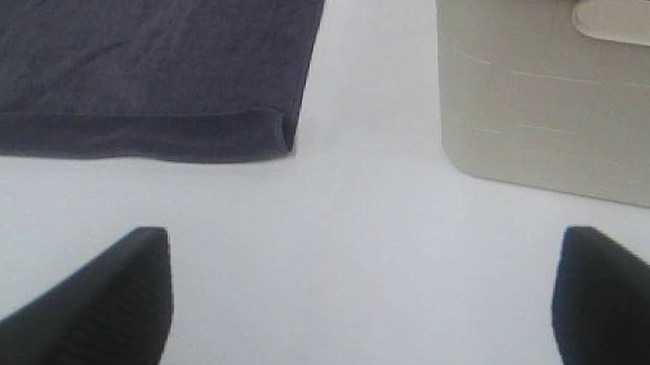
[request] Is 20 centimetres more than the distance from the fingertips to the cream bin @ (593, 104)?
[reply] No.
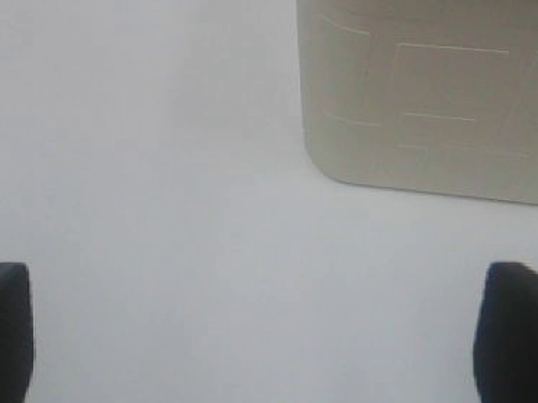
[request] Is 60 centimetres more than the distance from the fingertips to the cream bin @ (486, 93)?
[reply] Yes.
